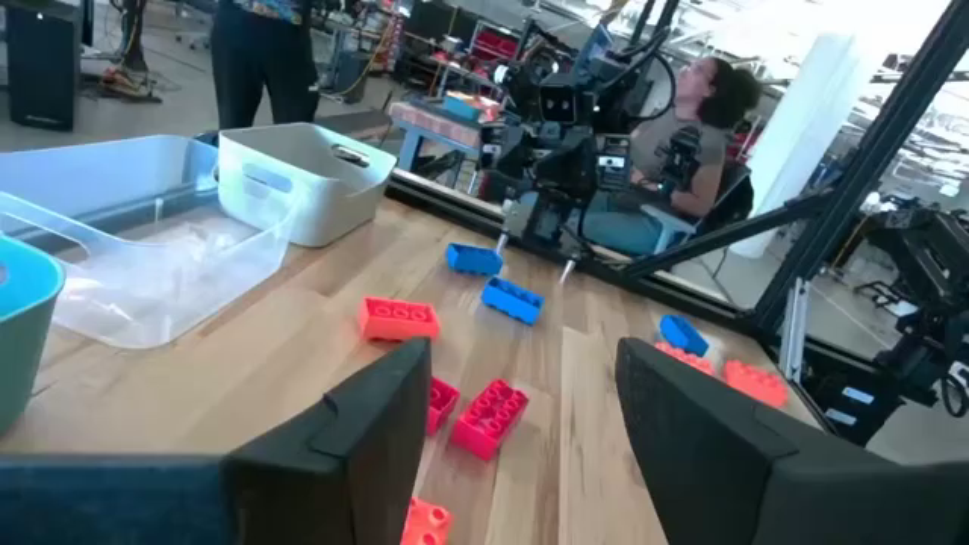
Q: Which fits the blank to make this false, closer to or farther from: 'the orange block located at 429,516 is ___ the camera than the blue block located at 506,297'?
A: farther from
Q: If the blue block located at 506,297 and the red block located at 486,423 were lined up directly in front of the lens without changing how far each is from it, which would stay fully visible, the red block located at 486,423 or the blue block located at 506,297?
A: the red block
